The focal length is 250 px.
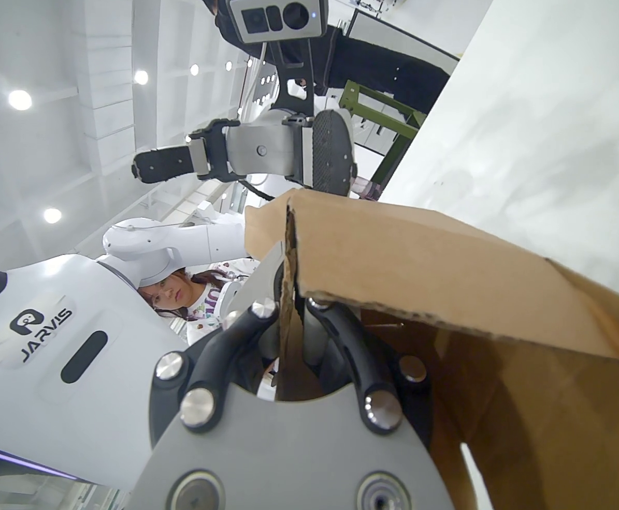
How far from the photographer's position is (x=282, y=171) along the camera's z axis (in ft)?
0.622

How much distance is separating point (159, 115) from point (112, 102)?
74.1cm

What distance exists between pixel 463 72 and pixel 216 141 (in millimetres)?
453

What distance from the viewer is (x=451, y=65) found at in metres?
0.962

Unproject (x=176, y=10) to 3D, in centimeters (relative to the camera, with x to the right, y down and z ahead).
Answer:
(-213.9, -389.9, 331.8)

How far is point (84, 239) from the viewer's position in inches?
149.01

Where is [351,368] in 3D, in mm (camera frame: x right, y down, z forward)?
(11, 30, 68)

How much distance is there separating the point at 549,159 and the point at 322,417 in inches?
11.58

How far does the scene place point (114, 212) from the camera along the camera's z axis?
13.535 ft

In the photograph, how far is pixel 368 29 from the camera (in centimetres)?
111.8

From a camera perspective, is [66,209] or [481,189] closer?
[481,189]

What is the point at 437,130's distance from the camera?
422 millimetres

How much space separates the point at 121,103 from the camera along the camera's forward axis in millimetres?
3488

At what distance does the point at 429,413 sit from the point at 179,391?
0.066 metres

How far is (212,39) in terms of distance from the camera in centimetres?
420.7

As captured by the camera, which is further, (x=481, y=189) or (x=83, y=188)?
(x=83, y=188)

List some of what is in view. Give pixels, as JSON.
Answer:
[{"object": "carton", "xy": [420, 264]}]

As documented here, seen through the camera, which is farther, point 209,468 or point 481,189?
point 481,189
